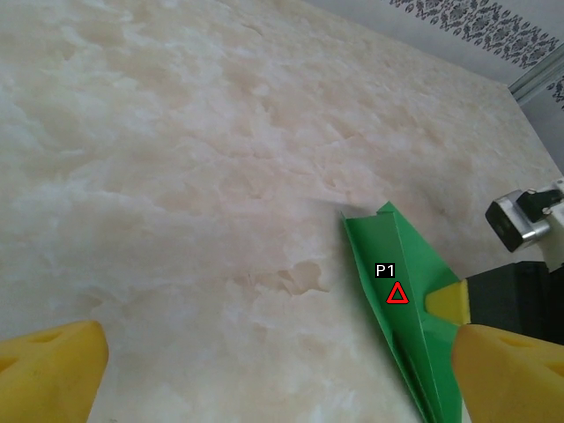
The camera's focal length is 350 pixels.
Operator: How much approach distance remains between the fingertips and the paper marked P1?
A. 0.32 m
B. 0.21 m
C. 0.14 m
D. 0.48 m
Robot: C. 0.14 m
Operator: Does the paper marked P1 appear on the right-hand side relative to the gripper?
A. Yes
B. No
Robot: A. Yes
